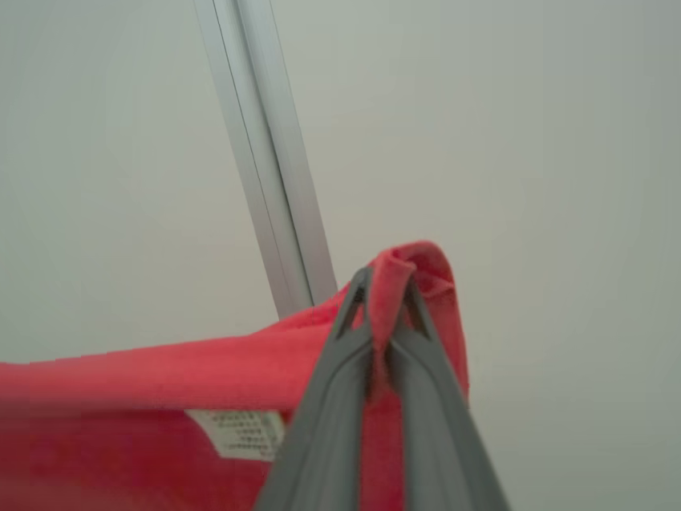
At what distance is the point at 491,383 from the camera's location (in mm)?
371

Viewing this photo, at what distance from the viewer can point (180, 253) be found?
42.2cm

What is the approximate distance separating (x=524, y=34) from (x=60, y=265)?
0.52 meters

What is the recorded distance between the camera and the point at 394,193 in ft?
1.19

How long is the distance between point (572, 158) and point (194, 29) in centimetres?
36.8

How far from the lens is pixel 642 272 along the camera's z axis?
1.051 ft

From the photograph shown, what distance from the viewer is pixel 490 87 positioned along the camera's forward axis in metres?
0.33

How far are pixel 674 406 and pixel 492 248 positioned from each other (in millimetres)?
237

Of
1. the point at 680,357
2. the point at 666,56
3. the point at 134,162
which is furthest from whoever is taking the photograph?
the point at 134,162

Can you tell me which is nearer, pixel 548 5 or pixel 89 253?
pixel 548 5

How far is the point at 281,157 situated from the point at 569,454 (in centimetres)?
41.2

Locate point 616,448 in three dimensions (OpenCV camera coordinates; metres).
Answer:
(0.274, 0.193, 0.354)

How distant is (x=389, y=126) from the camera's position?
35.4 cm

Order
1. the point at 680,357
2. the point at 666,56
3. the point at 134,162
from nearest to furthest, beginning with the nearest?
the point at 666,56, the point at 680,357, the point at 134,162

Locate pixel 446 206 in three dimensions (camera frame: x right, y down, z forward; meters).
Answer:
(0.097, -0.045, 0.352)

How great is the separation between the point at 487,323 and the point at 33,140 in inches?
20.00

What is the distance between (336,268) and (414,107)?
6.51 inches

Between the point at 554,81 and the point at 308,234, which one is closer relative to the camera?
the point at 554,81

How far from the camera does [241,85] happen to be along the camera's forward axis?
1.292ft

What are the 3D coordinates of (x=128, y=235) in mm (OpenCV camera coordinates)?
(-220, -21, 434)

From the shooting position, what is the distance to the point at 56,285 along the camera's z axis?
462 millimetres

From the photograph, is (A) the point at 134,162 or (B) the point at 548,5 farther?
(A) the point at 134,162

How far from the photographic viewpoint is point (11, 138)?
17.70 inches
